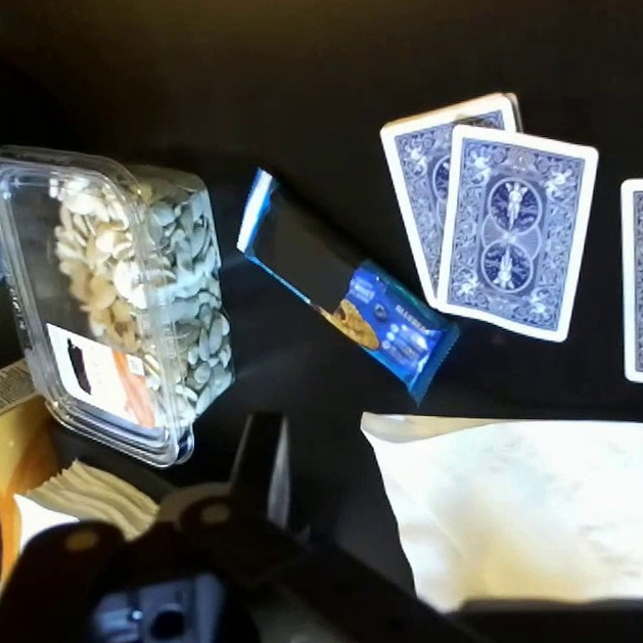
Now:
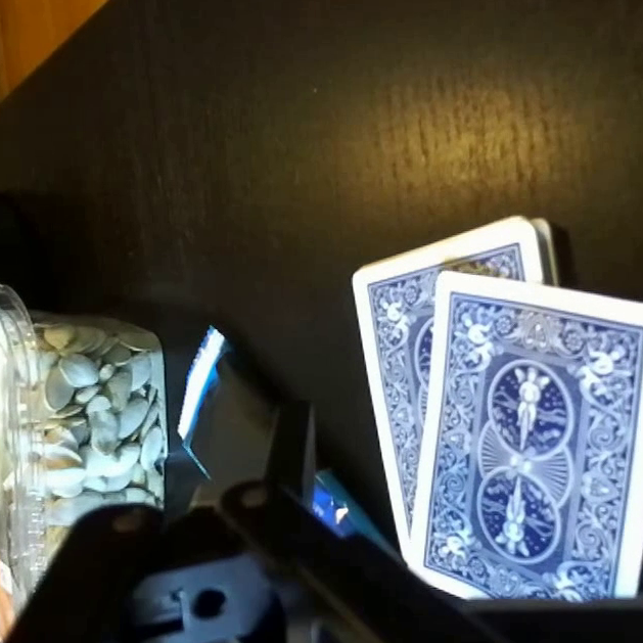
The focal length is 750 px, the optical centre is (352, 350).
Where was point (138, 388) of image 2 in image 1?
[197, 219]
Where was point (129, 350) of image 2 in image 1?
[186, 191]
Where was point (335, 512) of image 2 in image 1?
[381, 283]
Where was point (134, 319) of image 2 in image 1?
[177, 165]
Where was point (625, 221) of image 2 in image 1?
[566, 93]
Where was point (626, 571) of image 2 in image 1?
[570, 289]
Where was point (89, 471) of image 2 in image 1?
[179, 284]
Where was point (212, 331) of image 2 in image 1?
[260, 172]
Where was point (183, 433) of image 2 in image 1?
[242, 247]
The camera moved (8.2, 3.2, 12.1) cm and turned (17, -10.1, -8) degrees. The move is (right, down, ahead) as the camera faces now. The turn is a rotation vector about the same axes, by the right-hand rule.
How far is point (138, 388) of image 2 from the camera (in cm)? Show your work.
In image 1: (197, 219)
Lens distortion: small
With the camera's turn undone = (197, 219) rotated by (-17, 10.1, 8) degrees = (336, 433)
Shift in x = 336 - 138 = 198 px
Pixels from centre = 336 - 352 = -16 px
Depth = (focal length × move right - pixels from centre × move ahead) / shift = (750 × 8.2 - (-16) × 12.1) / 198 = (6150 - (-193.6)) / 198 = 6343.6 / 198 = 32.0 cm
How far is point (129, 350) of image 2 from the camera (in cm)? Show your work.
In image 1: (186, 191)
Lens distortion: small
With the camera's turn undone = (186, 191) rotated by (-17, 10.1, 8) degrees = (331, 405)
Shift in x = 331 - 129 = 202 px
Pixels from centre = 331 - 352 = -21 px
Depth = (focal length × move right - pixels from centre × move ahead) / shift = (750 × 8.2 - (-21) × 12.1) / 202 = (6150 - (-254.1)) / 202 = 6404.1 / 202 = 31.7 cm
